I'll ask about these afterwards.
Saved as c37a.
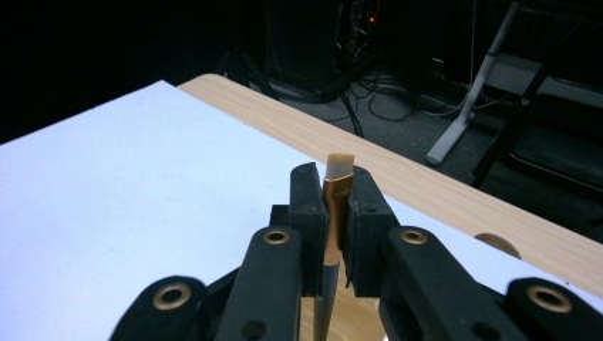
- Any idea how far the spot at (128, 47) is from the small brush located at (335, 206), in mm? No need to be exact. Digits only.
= 1194
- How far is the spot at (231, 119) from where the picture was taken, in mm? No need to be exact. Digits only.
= 447
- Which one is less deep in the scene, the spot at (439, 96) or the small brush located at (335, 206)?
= small brush located at (335, 206)
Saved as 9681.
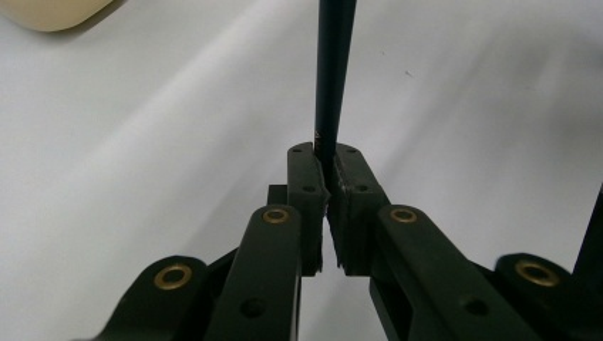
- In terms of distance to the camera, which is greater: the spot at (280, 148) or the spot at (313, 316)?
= spot at (280, 148)
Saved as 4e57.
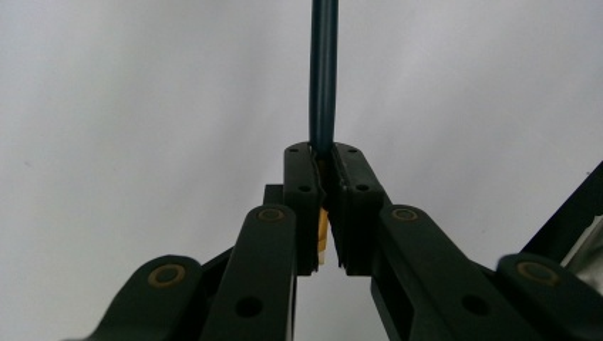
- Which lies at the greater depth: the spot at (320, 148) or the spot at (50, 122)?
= spot at (50, 122)
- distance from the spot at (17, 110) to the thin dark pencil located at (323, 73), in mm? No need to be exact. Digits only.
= 159
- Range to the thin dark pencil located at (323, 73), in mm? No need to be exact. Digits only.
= 83
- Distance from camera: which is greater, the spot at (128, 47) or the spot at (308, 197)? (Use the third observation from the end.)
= spot at (128, 47)
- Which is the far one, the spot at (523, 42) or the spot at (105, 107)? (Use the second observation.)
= spot at (523, 42)
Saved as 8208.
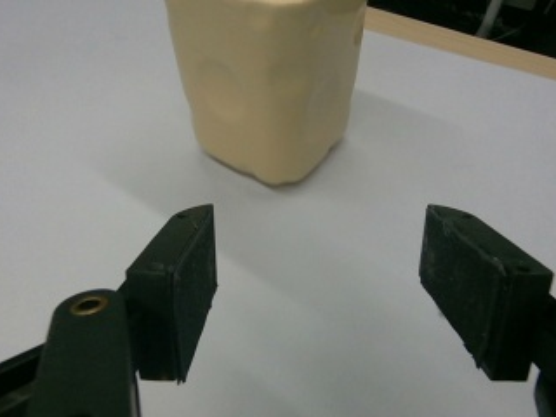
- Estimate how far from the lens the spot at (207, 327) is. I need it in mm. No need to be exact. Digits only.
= 177
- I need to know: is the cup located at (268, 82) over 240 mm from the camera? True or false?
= False.
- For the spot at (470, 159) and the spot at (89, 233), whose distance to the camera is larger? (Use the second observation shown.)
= spot at (470, 159)
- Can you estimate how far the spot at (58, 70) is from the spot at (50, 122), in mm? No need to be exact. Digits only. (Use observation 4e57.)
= 27
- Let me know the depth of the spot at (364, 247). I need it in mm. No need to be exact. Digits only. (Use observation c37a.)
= 78
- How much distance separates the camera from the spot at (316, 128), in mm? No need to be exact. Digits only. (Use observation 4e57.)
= 90
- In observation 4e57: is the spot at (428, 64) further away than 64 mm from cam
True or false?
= True.
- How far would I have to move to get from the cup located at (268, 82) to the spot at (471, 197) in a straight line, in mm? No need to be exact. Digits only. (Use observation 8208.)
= 143
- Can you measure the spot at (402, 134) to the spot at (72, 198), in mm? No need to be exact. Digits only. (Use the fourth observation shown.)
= 220
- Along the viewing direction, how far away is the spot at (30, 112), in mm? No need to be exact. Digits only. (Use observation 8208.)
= 285
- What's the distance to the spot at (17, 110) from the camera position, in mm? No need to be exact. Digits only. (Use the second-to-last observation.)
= 149
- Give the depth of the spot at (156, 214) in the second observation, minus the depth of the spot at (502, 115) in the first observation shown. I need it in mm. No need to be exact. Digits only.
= -1429
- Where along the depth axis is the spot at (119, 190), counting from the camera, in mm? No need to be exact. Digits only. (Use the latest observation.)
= 233
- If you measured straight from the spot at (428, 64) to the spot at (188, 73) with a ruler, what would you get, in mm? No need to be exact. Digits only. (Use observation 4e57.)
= 120
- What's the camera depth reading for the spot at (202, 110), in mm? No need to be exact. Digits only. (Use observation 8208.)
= 210
